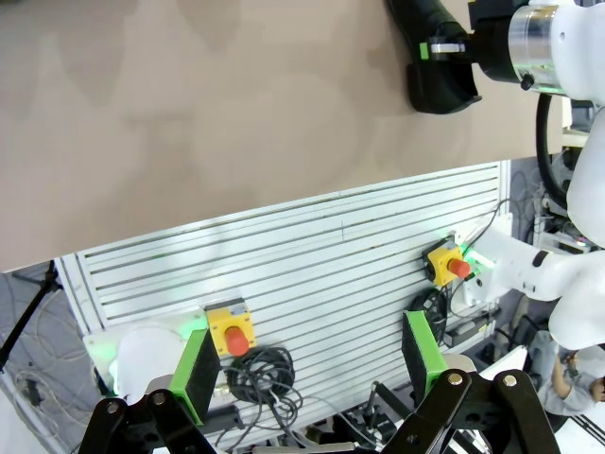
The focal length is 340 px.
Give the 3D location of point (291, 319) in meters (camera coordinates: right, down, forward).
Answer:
(-0.030, 0.175, 0.678)

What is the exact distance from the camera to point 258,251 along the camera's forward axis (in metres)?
0.610

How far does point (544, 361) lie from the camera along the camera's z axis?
1.765 metres

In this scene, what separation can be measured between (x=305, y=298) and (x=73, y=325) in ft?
3.672

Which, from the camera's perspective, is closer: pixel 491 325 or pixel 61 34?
pixel 61 34

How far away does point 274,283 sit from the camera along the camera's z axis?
64.0 cm

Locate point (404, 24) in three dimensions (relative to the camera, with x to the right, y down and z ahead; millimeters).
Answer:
(139, -296, 415)

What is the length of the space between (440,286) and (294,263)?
400 mm

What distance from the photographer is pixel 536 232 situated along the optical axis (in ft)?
7.072

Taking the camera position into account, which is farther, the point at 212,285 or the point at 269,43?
the point at 212,285

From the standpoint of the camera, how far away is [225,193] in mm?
421

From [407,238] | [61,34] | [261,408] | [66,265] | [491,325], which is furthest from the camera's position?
[491,325]

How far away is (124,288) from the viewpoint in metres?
0.532

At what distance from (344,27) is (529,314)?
2.917 m

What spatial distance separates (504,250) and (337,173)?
513 millimetres

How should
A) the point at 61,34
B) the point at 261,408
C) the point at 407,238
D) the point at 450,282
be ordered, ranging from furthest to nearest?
the point at 450,282, the point at 407,238, the point at 261,408, the point at 61,34

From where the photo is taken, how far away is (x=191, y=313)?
1.938 feet

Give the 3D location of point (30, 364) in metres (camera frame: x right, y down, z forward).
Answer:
(-1.264, 0.606, 1.120)

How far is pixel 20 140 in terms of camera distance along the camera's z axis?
0.978ft

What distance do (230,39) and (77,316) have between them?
51.8cm

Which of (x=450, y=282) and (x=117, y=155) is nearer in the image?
(x=117, y=155)

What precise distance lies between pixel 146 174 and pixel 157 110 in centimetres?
7.8

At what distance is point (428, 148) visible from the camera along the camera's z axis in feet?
1.712
